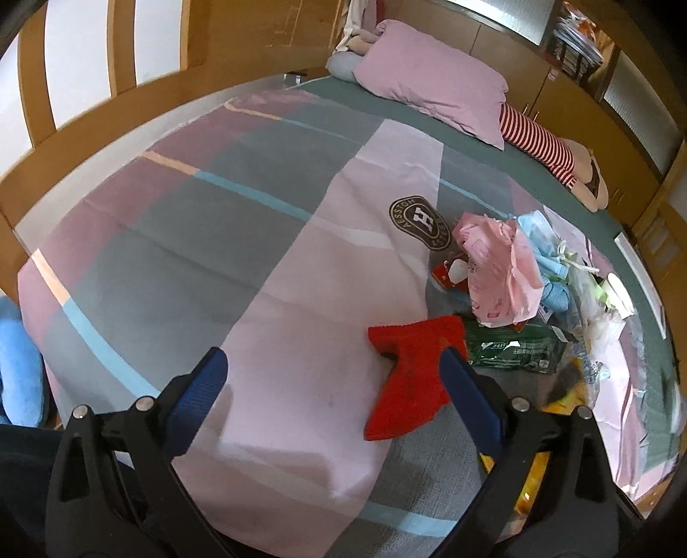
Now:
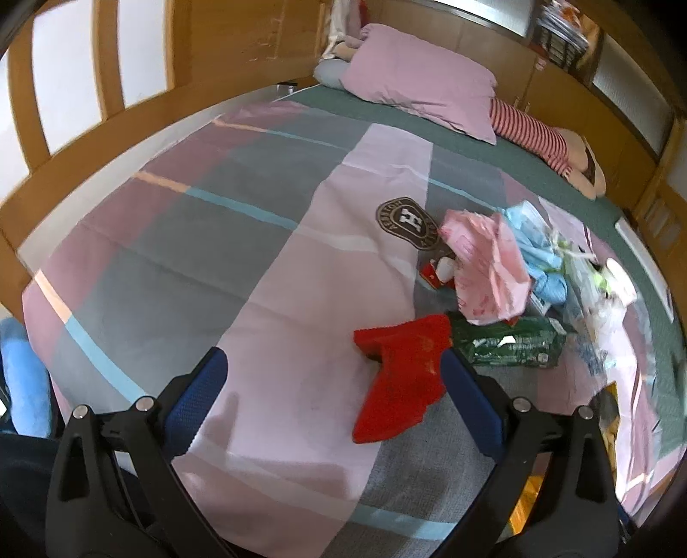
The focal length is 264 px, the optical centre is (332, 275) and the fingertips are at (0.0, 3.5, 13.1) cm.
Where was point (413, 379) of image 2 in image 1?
[427, 378]
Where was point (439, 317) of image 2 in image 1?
[453, 318]
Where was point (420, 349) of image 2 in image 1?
[436, 349]
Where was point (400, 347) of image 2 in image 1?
[415, 346]
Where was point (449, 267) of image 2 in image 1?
[462, 269]
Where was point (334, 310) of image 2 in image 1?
[348, 305]
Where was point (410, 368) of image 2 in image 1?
[425, 367]
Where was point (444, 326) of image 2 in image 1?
[459, 327]
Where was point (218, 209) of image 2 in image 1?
[229, 194]
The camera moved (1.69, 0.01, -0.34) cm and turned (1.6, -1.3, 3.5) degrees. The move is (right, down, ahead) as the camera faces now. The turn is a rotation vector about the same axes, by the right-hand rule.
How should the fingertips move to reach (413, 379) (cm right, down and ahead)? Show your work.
Match in image 1: (427, 378)
Lens distortion: too large to triangulate
Depth ≈ 13.8 cm
Right of the camera ≈ 4.6 cm
Down from the camera ≈ 6.0 cm
From the fingertips = (right, down, depth) - fingertips = (4.6, 6.0, 13.8) - (0.0, 3.5, 13.1) = (4.6, 2.5, 0.7) cm
Between the fingers? no
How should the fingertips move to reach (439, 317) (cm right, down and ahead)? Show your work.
Match in image 1: (453, 318)
Lens distortion: too large to triangulate
Depth ≈ 17.3 cm
Right of the camera ≈ 7.5 cm
Down from the camera ≈ 2.9 cm
From the fingertips = (right, down, depth) - fingertips = (7.5, 2.9, 17.3) - (0.0, 3.5, 13.1) = (7.5, -0.6, 4.2) cm
Between the fingers? no
